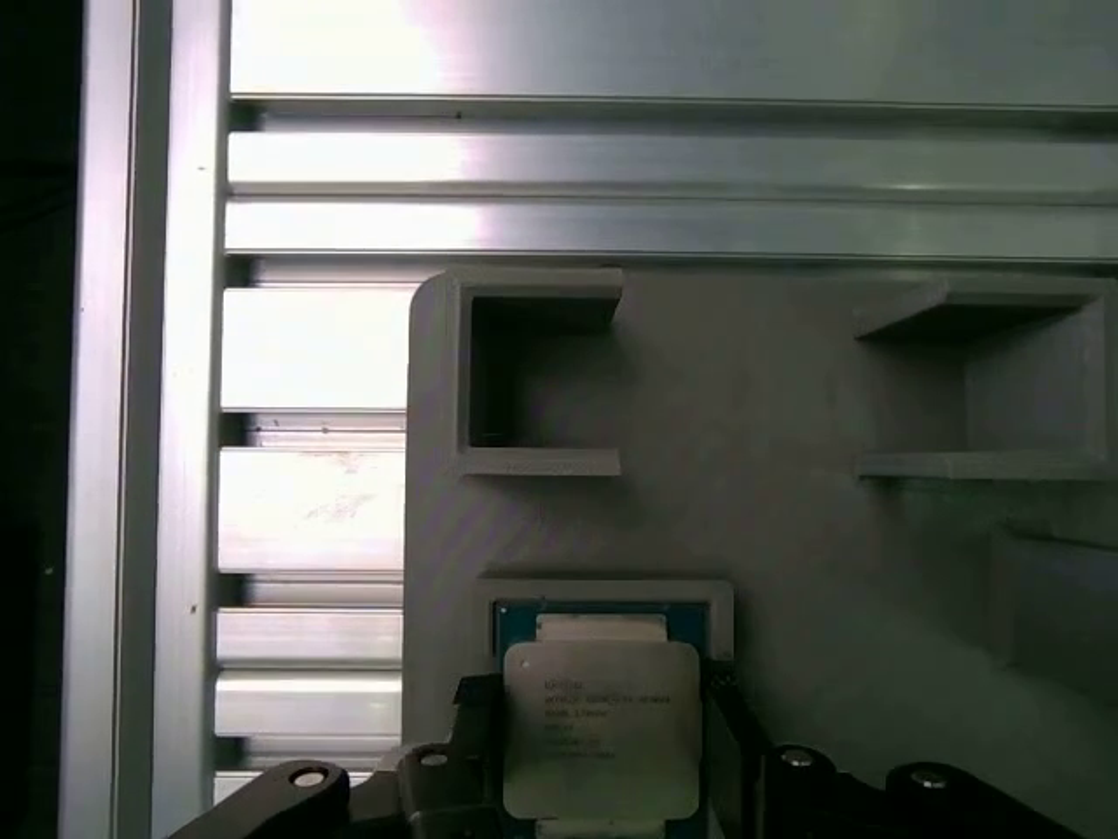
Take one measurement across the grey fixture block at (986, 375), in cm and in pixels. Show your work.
Real span: about 3.8 cm
Endpoints: (986, 277), (986, 478)
Span in the image = 478 - 277 = 201 px
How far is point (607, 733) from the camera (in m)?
0.14
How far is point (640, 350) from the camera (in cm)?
16.8
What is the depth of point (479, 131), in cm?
17.6
